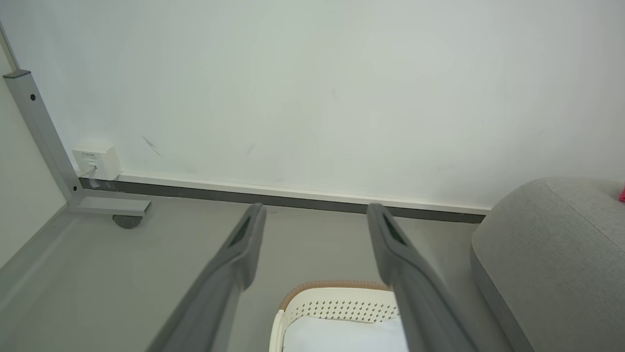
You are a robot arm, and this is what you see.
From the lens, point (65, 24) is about 532 millimetres away.
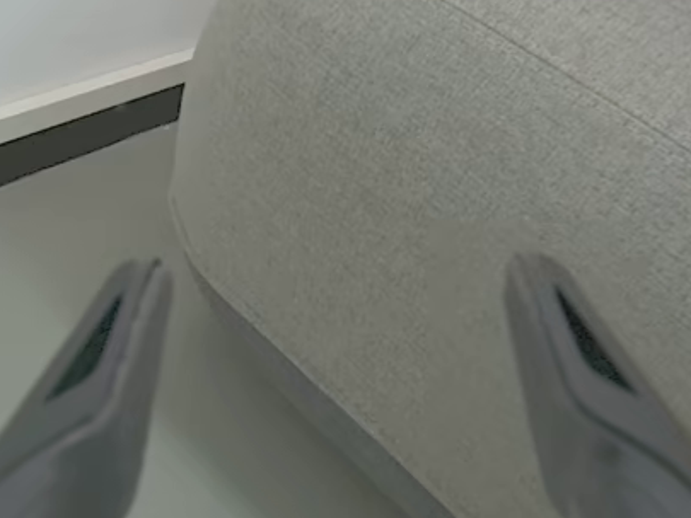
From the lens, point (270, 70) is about 403 millimetres away.
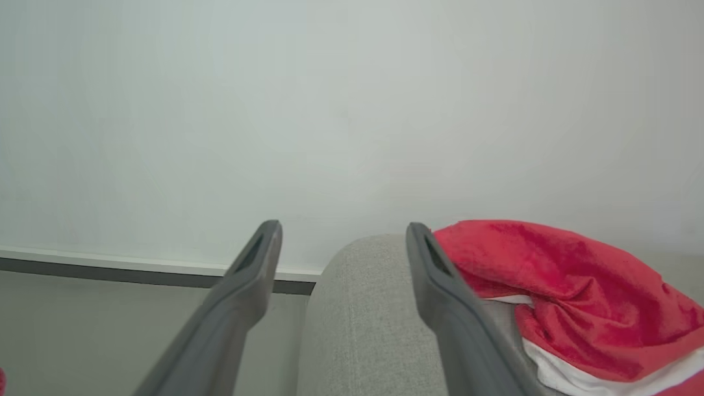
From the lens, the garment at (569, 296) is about 254 millimetres away.
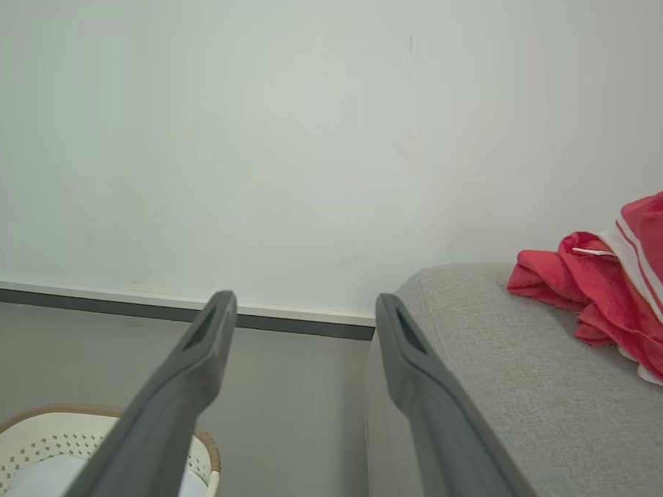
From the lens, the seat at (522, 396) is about 267 millimetres away.
